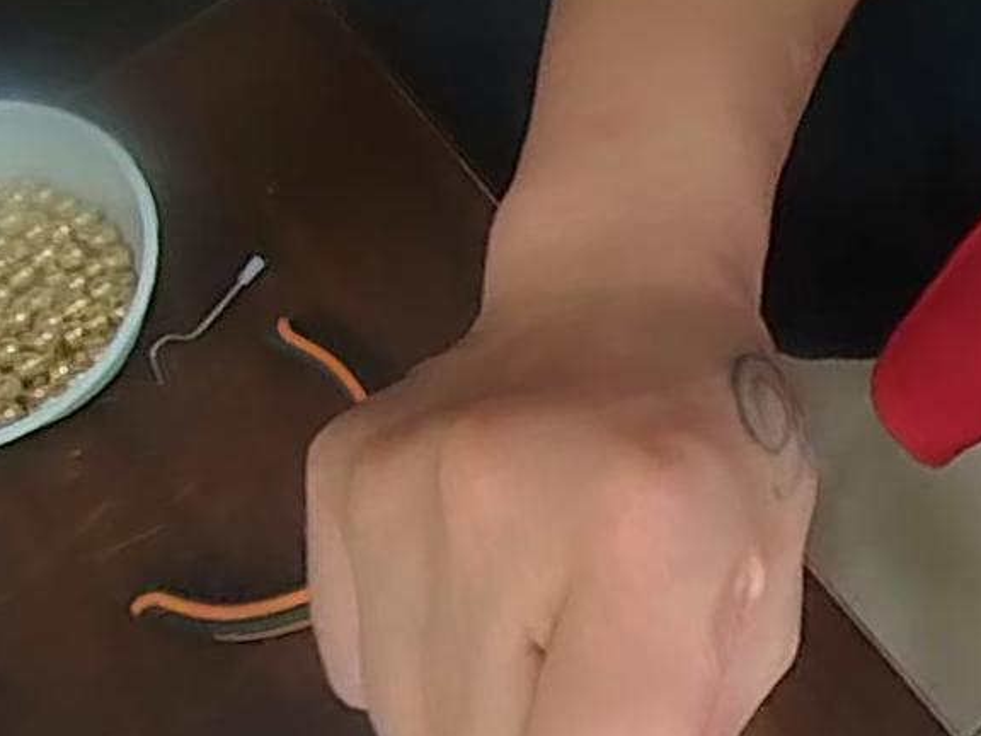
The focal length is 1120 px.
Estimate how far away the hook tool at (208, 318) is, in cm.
37.5
